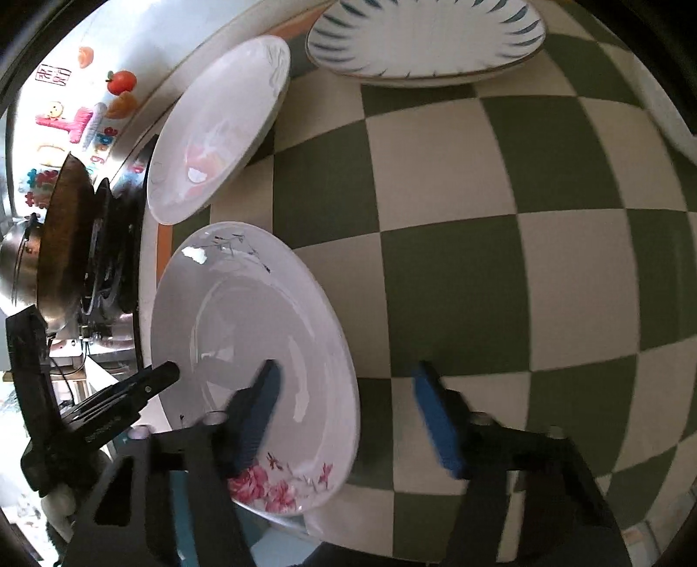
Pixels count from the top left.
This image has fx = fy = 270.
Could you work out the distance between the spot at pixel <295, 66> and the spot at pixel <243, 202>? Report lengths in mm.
141 mm
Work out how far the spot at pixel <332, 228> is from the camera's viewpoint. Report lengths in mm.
155 mm
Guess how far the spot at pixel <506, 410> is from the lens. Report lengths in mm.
111 mm
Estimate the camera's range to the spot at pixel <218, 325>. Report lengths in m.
0.186 m
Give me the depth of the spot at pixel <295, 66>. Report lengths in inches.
6.9 in
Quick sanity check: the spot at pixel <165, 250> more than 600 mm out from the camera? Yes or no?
no
